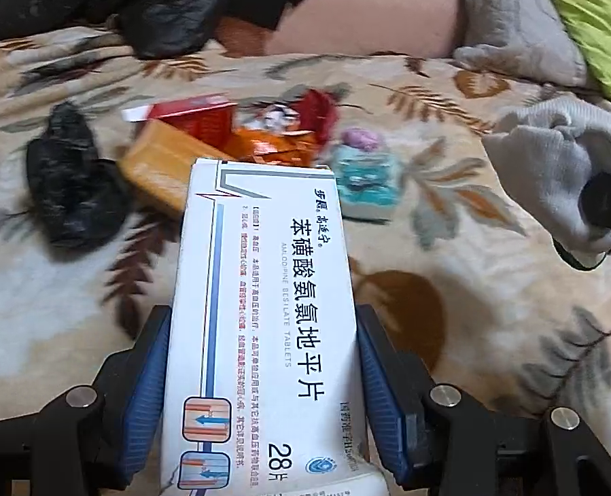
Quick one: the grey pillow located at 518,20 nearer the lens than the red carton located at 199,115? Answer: no
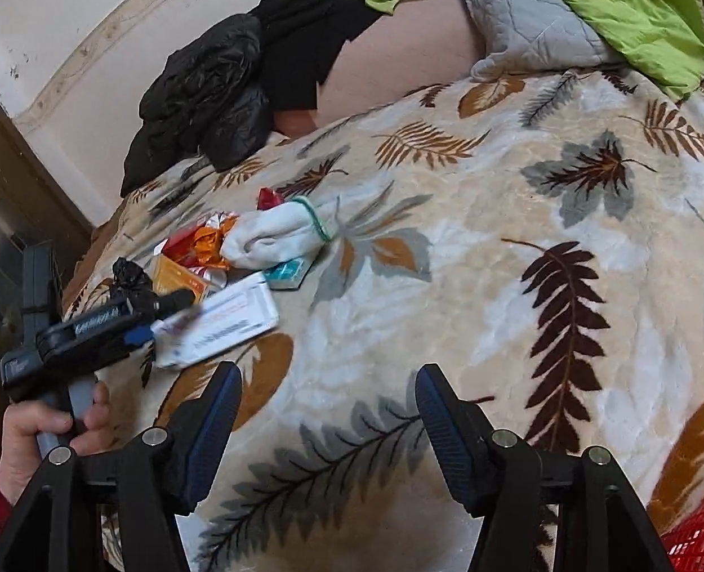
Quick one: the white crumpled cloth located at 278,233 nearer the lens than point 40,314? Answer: no
